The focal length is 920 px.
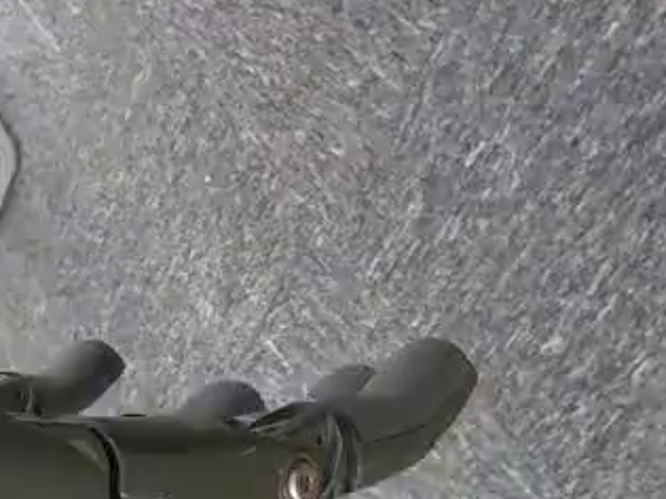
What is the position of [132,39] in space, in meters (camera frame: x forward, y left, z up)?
(0.881, 0.196, 0.203)

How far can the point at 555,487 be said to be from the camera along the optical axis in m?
0.578

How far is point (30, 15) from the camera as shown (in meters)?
1.018

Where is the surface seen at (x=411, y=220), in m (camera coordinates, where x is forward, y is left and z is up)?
(0.654, -0.051, 0.019)

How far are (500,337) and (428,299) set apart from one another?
0.201 feet

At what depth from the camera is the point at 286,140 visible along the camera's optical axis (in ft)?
2.421

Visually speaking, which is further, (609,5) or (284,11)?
(284,11)

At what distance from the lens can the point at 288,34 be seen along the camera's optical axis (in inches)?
28.82

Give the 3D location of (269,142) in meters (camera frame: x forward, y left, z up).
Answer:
(0.751, 0.054, 0.086)

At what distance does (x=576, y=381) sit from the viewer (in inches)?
22.42

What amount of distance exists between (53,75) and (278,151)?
371mm

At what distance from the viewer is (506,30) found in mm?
601

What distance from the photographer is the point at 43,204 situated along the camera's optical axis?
1006 millimetres

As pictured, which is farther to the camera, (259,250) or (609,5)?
(259,250)

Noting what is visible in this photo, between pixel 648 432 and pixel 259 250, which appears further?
pixel 259 250

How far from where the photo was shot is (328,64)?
27.75 inches

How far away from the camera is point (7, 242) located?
1065 millimetres

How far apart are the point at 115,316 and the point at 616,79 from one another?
549 mm

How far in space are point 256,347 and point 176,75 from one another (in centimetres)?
26.2

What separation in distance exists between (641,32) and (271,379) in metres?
0.379

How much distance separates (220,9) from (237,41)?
3.6cm
